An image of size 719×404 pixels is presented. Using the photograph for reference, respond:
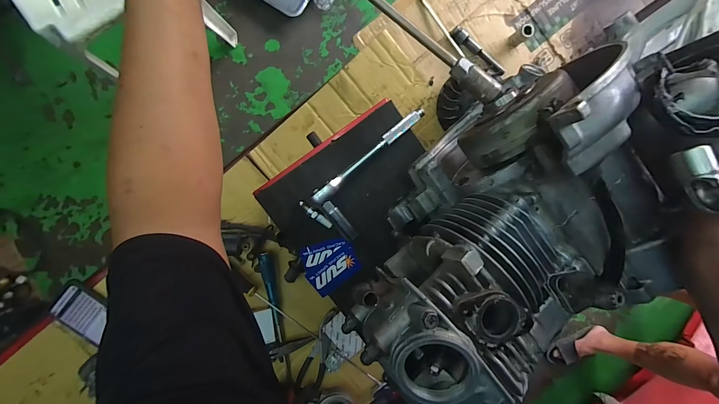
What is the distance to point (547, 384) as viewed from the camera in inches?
53.49

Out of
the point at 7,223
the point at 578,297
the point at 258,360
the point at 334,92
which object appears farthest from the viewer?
the point at 7,223

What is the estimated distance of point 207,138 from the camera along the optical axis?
0.926 feet

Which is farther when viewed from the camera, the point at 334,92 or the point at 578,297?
the point at 334,92

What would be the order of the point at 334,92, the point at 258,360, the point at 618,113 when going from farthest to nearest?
the point at 334,92
the point at 258,360
the point at 618,113

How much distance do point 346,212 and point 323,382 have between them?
402 millimetres

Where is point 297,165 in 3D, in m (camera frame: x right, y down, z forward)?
(-0.085, -0.049, 0.425)

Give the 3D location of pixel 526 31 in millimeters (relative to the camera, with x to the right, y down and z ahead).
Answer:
(293, -300, 543)

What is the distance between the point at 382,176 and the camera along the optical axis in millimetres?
433

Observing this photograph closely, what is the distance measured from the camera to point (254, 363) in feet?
0.911

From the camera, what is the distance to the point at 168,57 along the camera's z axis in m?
0.262

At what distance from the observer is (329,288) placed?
0.437 m

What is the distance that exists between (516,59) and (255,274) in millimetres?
635

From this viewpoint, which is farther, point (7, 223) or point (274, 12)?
point (7, 223)

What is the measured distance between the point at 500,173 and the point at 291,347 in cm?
51.9

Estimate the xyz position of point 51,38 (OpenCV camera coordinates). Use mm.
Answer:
(-832, -441, 836)

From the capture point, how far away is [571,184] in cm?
25.7

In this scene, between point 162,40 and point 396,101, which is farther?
point 396,101

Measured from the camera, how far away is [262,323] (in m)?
0.578

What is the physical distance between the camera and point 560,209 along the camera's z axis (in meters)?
0.255

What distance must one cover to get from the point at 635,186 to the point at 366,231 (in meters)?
0.288

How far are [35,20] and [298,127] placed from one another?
0.846 meters

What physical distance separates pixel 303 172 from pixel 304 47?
99.1 cm
